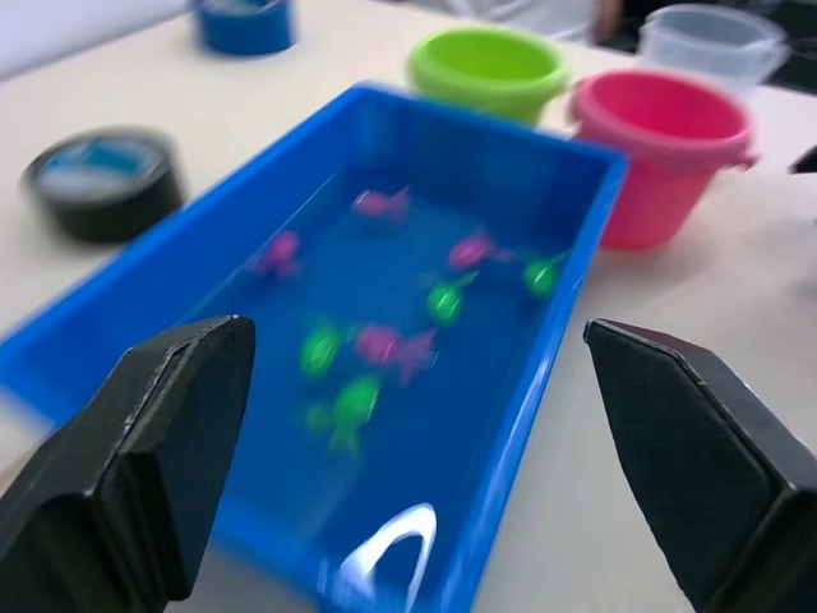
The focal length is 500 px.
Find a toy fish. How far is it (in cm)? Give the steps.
Position in the image: (373, 204)
Edge pixels: (352, 206), (406, 206)
Span in pixels = 406 - 352 = 54 px
Actual span: about 4.0 cm
Depth = focal length * actual span / span in pixels = 500 * 4.0 / 54 = 37.0 cm
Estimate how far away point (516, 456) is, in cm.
17.9
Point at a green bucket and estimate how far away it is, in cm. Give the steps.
Position in the image: (455, 60)
Edge pixels: (415, 48), (563, 89)
Span in pixels = sqrt((563 - 415)^2 + (89 - 48)^2) = 154 px
Actual span: about 11.7 cm
Depth = focal length * actual span / span in pixels = 500 * 11.7 / 154 = 38.0 cm
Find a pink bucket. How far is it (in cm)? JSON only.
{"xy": [707, 121], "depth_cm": 36.8}
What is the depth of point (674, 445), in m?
0.073
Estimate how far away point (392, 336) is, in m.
0.288
